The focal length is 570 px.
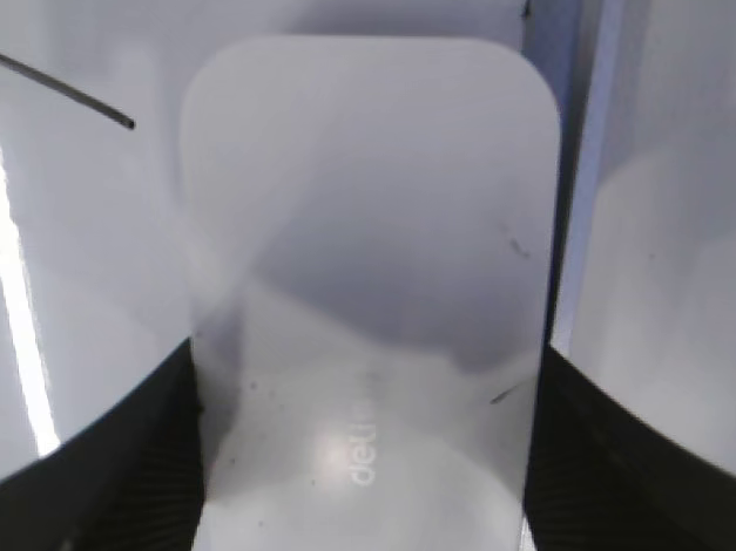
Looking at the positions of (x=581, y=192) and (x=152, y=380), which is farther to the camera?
(x=581, y=192)

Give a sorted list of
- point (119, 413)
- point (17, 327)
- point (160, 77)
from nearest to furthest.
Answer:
point (119, 413)
point (160, 77)
point (17, 327)

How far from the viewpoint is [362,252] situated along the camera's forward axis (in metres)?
0.096

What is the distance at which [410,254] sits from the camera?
0.314ft

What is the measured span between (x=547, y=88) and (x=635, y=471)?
0.183 feet

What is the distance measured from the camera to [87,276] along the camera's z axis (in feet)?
0.441

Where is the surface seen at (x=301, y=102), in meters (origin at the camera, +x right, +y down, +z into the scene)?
(-0.011, -0.027, 0.090)

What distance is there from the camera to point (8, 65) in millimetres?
116

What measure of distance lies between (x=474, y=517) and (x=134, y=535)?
0.063 metres

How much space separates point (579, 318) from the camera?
0.464 ft

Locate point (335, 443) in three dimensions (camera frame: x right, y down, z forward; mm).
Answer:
(-6, 31, 107)

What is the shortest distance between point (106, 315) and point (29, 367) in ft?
0.083

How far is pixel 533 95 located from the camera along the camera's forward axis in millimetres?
89

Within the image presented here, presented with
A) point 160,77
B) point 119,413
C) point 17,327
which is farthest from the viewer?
point 17,327

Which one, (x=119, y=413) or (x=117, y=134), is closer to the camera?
(x=119, y=413)

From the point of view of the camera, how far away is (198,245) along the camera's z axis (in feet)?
0.317

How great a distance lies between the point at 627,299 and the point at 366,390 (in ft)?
0.241

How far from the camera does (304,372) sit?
0.103 metres

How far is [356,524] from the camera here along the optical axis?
112 millimetres

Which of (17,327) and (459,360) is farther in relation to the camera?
(17,327)

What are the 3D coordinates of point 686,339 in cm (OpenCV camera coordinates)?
(7.8, 1.6, 14.3)

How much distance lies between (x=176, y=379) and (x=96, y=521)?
0.034 meters

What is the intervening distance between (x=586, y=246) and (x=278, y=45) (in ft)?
0.276
